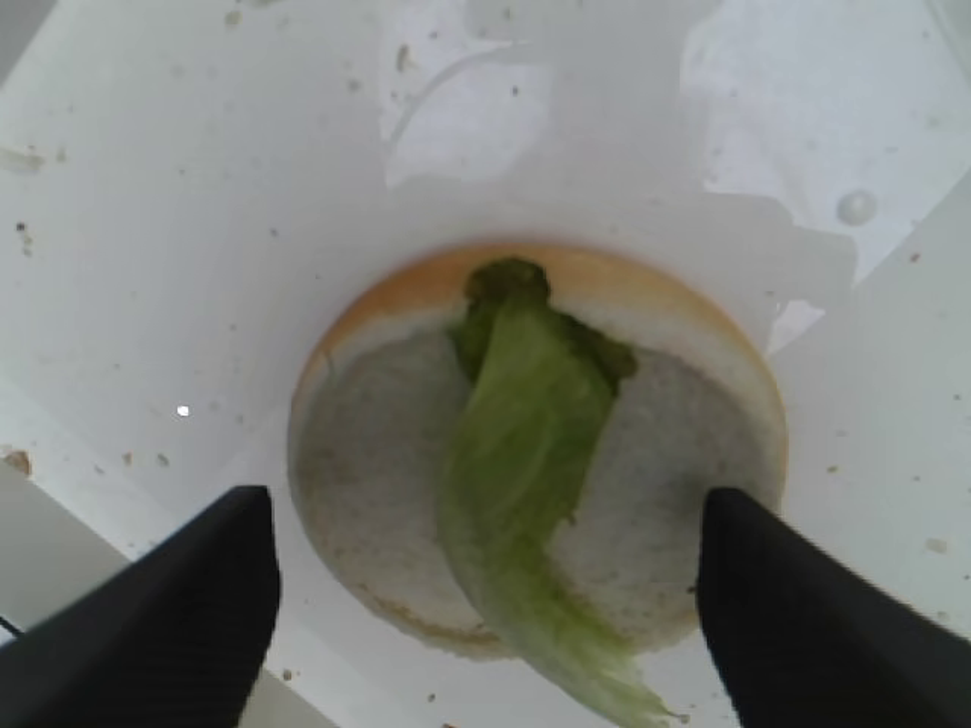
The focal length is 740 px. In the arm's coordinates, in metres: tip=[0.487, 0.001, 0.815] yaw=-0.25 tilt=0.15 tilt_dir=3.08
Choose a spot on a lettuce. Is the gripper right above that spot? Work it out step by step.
Lettuce: at (543, 372)
Going straight down, the gripper lands at: (492, 530)
Offset right in the picture ≈ 0.007 m
Offset up in the picture ≈ 0.029 m
Picture right, in the arm's axes = (cos(yaw), sin(yaw)) = (cos(-0.25), sin(-0.25)) = (0.969, -0.247)
Picture up, in the arm's axes = (-sin(yaw), cos(yaw)) = (0.247, 0.969)
Move = offset right × picture right + offset up × picture up = 0.007 × (0.969, -0.247) + 0.029 × (0.247, 0.969) = (0.014, 0.026) m
Goal = tip + move = (0.487, 0.001) + (0.014, 0.026) = (0.501, 0.027) m
Distance to move = √(0.014² + 0.026²) = 0.030 m
Lined up (within 0.02 m)? 0.030 ≥ 0.02, so no
